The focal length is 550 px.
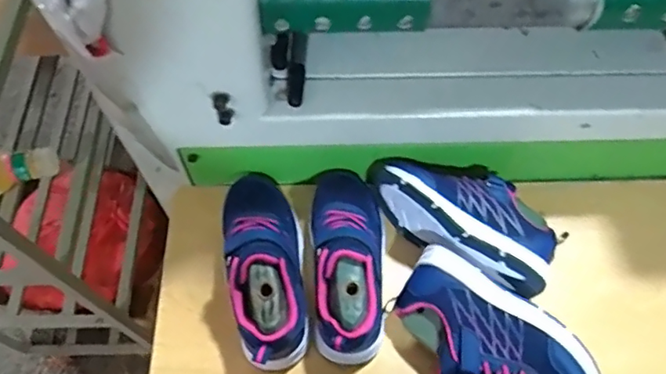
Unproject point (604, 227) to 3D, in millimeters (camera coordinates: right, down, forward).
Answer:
(306, 45, 621)

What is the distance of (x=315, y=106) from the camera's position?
52.8 centimetres

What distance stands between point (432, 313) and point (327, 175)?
0.188 m

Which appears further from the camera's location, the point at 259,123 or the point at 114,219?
the point at 114,219

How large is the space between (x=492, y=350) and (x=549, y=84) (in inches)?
10.56

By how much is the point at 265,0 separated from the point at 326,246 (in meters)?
0.222

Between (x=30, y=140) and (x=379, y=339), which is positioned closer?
(x=379, y=339)

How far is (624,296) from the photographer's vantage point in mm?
583

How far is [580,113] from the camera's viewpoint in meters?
0.542

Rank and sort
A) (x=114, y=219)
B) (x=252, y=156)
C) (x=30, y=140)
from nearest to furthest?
1. (x=252, y=156)
2. (x=30, y=140)
3. (x=114, y=219)

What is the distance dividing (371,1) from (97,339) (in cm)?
102.0

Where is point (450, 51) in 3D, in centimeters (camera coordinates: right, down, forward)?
(12.0, -14.0, 56.7)

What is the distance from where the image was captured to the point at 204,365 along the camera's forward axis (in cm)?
54.1

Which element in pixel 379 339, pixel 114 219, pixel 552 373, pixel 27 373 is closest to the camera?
pixel 552 373

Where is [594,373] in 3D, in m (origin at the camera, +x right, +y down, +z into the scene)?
(0.229, 0.164, 0.482)

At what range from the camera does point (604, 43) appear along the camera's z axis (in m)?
0.575

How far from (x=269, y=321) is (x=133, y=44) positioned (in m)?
0.255

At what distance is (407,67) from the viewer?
561 mm

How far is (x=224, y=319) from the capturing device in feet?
1.844

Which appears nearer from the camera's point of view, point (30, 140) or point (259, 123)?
point (259, 123)

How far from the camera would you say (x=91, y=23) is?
393mm

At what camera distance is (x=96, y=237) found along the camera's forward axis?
3.669ft

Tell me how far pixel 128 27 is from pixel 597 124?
0.442 metres
